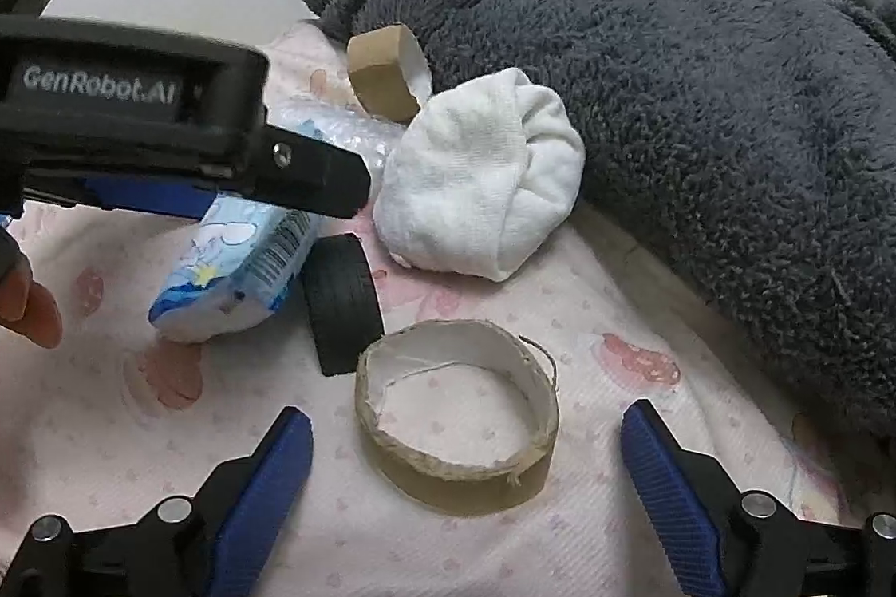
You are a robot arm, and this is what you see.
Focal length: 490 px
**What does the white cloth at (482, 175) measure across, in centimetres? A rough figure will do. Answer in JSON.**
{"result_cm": 6}

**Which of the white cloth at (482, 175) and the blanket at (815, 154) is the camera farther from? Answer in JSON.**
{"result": "white cloth"}

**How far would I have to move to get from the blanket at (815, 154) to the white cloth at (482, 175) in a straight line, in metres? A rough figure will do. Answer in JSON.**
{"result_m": 0.10}

